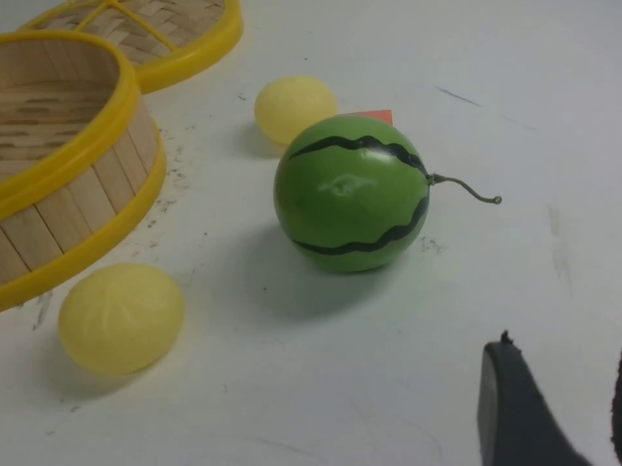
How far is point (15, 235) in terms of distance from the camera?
302 mm

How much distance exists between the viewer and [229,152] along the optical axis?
0.403 m

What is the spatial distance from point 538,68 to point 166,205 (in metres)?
0.282

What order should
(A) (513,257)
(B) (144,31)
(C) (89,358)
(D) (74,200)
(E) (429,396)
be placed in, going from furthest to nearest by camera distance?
(B) (144,31) > (D) (74,200) > (A) (513,257) > (C) (89,358) > (E) (429,396)

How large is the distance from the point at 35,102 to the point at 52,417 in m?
0.259

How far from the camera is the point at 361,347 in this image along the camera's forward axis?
266mm

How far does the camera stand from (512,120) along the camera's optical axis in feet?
1.253

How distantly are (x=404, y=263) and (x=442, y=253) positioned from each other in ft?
0.067

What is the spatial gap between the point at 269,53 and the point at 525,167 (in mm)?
260

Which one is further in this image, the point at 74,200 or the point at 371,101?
the point at 371,101

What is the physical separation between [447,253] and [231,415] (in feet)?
0.439

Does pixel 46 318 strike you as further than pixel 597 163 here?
No

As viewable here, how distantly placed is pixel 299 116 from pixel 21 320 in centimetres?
19.6

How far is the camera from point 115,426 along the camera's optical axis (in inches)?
10.07

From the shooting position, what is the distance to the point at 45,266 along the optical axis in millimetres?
320

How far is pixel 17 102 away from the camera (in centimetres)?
44.0

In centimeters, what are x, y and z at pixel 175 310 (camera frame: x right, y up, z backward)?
(-6.3, -3.7, -27.7)

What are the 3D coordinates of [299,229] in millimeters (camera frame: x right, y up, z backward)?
(-5, 2, -267)

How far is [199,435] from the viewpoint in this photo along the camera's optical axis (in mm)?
246

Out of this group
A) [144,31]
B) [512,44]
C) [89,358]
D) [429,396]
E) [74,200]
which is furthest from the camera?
[144,31]

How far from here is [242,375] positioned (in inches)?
10.43

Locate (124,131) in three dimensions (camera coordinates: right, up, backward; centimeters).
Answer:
(-10.5, 5.7, -33.8)

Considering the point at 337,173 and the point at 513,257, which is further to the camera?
the point at 513,257
